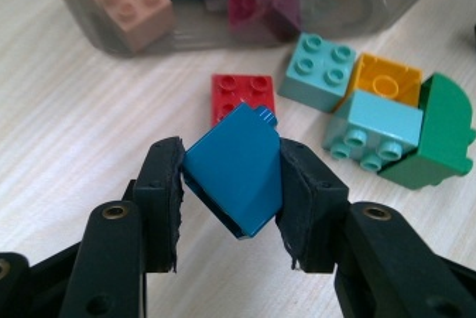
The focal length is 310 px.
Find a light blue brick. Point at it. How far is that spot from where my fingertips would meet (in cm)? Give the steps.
Where the fingertips would meet: at (226, 168), depth ~ 11.4 cm
Light blue brick: at (322, 62), depth ~ 16.4 cm
Ahead = object depth - fingertip depth = 16.4 - 11.4 = 5.0 cm
Right of the fingertips ~ 5.6 cm
Down from the fingertips ~ -5.3 cm
Straight-line distance = sqrt(ahead**2 + right**2 + down**2) = sqrt(5.0**2 + 5.6**2 + (-5.3)**2) = 9.2 cm
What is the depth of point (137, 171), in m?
0.160
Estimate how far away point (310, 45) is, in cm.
16.4
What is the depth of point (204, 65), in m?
0.186
